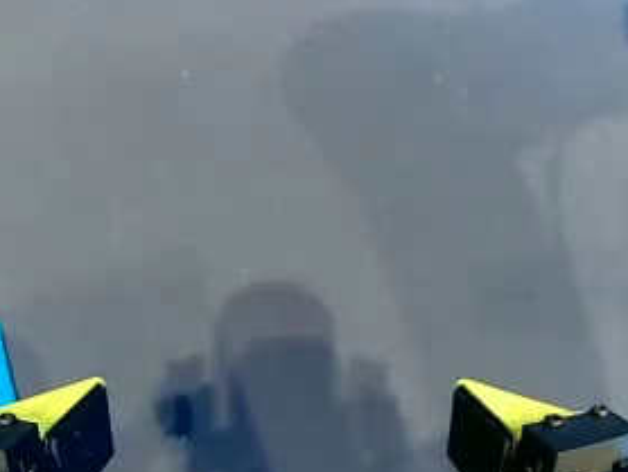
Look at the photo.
The picture puts the point at (134, 28) at a depth of 33.0 cm.
When the point at (432, 62) and the point at (457, 364) are compared by camera distance, the farther is the point at (432, 62).
Relative to the camera, the point at (541, 256) sits at a depth of 29.8 cm.
The z-distance from the camera to the point at (556, 335) is 28.4 cm.
The point at (310, 409) sits 26.4 cm from the camera.
The z-distance from the camera to the point at (222, 247) is 28.8 cm.
distance from the point at (457, 364) to the point at (310, 409) is roughly 9.2 cm
